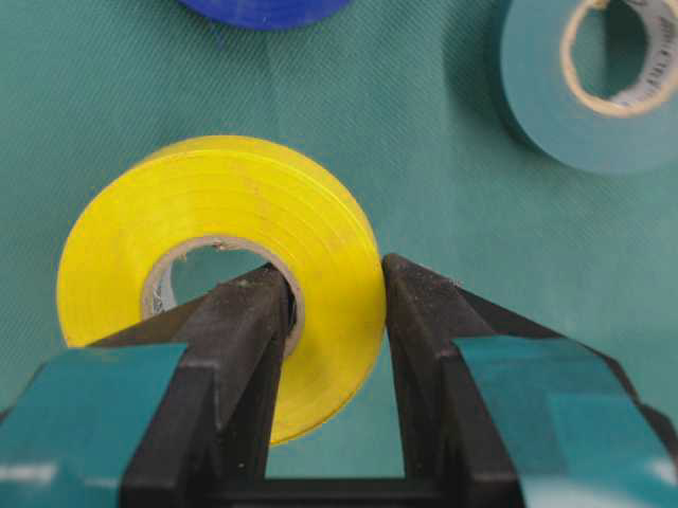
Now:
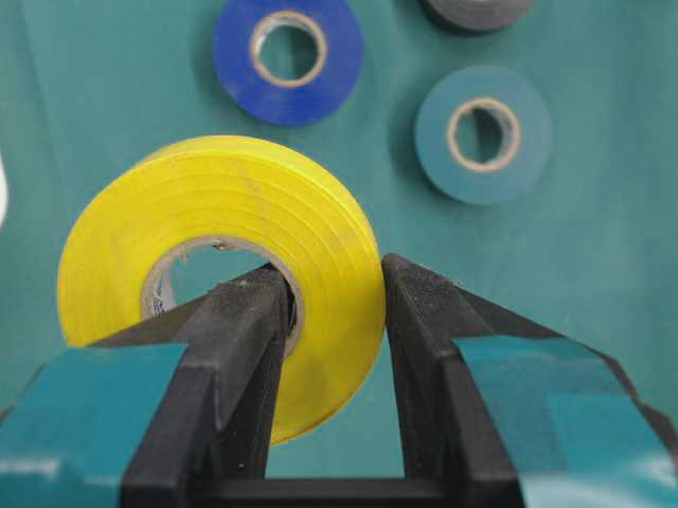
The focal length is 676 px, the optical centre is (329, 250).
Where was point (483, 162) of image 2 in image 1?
[611, 97]
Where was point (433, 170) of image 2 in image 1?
[528, 114]
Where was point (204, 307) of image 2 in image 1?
on the gripper
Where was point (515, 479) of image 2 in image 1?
on the gripper
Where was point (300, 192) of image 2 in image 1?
moved
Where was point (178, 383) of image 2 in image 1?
on the gripper
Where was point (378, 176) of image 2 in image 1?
[427, 117]
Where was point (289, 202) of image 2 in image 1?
moved
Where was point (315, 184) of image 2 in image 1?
moved
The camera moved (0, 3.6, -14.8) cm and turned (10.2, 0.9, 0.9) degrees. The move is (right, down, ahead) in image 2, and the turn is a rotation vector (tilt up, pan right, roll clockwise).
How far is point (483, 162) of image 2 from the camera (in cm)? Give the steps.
In image 1: (611, 97)
Lens distortion: small
With the camera's turn undone = (611, 97) rotated by (-10.2, -0.9, -0.9) degrees = (591, 216)
Parallax in x = 591 − 483 = 108 px
Pixels from centre = 591 − 329 = 262 px
Depth = (focal length × move right − pixels from centre × move ahead) / parallax = (676 × 0 − 262 × (-14.8)) / 108 = (0 − (-3877.6)) / 108 = 3877.6 / 108 = 35.9 cm
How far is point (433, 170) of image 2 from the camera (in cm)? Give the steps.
In image 1: (528, 114)
Lens distortion: small
With the camera's turn undone = (528, 114) rotated by (-10.2, -0.9, -0.9) degrees = (512, 234)
Parallax in x = 512 − 433 = 79 px
Pixels from centre = 512 − 329 = 183 px
Depth = (focal length × move right − pixels from centre × move ahead) / parallax = (676 × 0 − 183 × (-14.8)) / 79 = (0 − (-2708.4)) / 79 = 2708.4 / 79 = 34.3 cm
